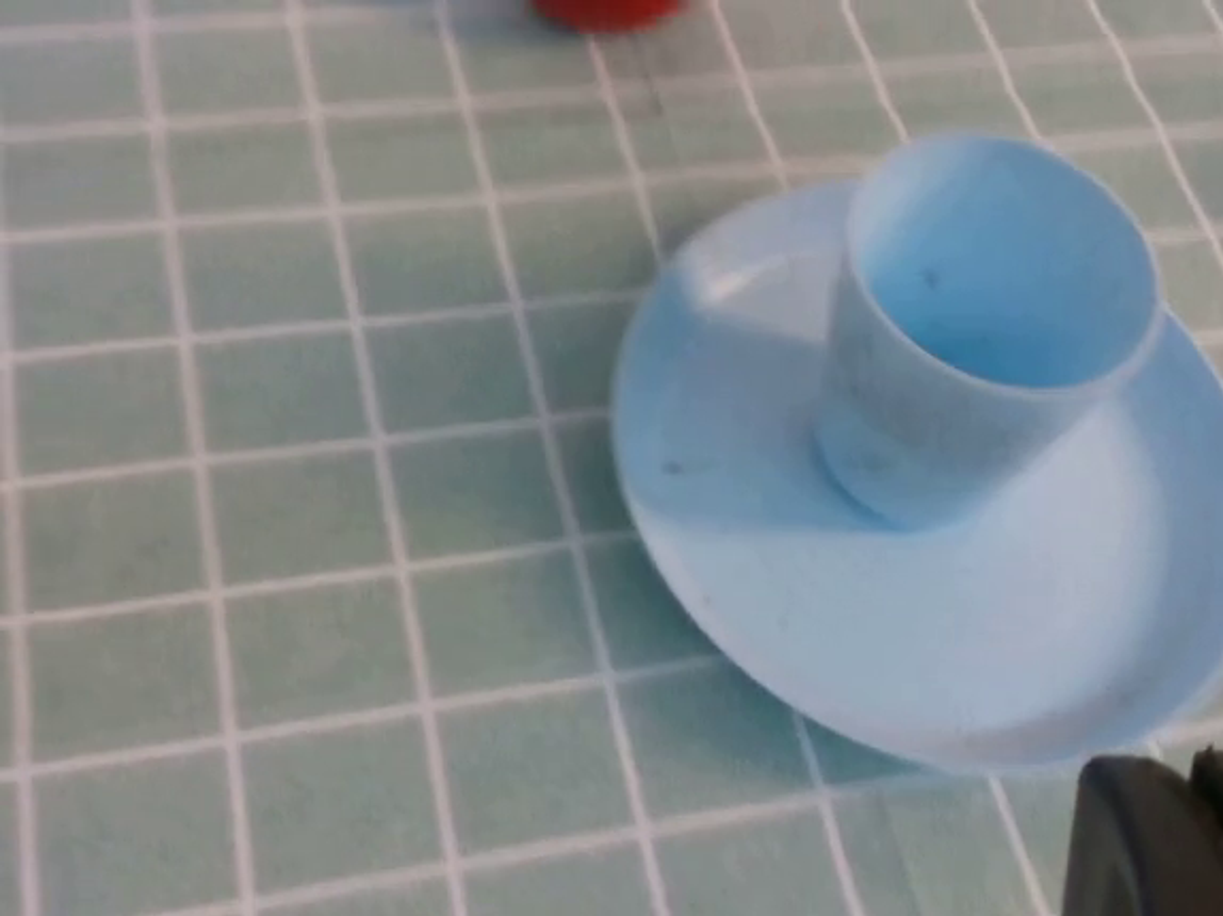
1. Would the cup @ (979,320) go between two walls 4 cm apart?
No.
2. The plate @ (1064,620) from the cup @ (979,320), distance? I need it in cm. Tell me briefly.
I'd say 8.7 cm.
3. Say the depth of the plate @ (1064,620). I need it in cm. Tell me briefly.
I'd estimate 35.9 cm.
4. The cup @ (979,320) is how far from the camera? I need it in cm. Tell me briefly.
About 36.3 cm from the camera.
